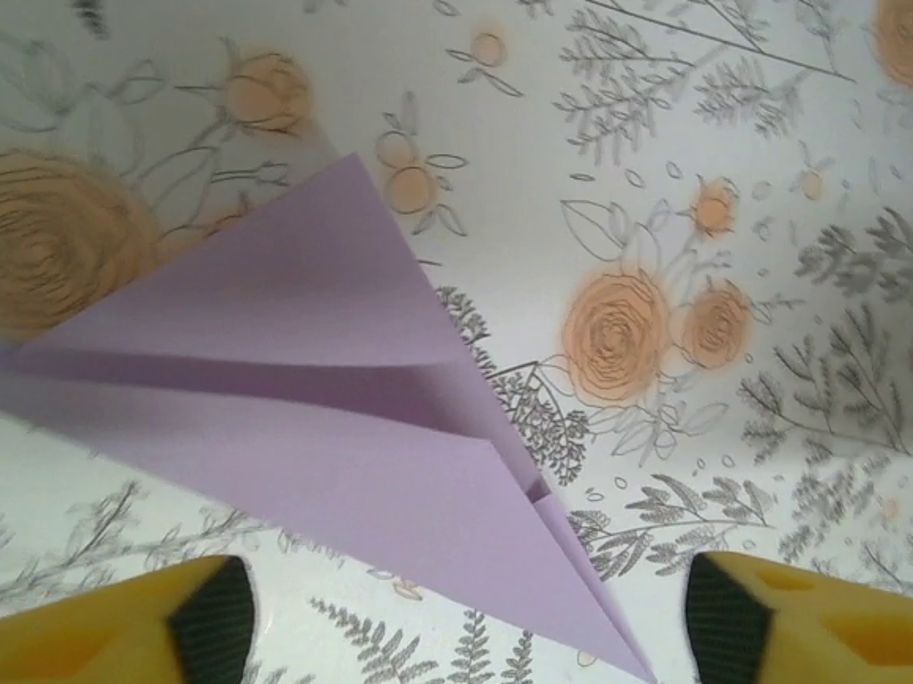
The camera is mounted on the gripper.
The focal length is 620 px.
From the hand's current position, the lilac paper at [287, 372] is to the left.
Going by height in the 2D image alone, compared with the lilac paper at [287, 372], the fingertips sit lower.
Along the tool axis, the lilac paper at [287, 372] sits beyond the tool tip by 2.4 inches.
